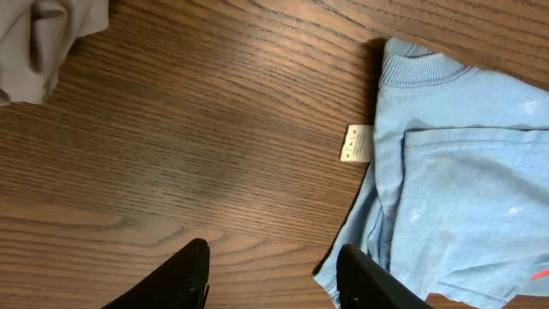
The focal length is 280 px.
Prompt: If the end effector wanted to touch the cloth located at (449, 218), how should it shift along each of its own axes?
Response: 127 millimetres to the right, 58 millimetres down and 91 millimetres forward

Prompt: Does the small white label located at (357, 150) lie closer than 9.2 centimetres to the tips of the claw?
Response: no

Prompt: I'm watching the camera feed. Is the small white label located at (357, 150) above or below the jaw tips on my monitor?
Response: above

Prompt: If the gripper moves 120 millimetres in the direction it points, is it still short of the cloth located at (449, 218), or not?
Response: no

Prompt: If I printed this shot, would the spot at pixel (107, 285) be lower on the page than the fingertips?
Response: yes

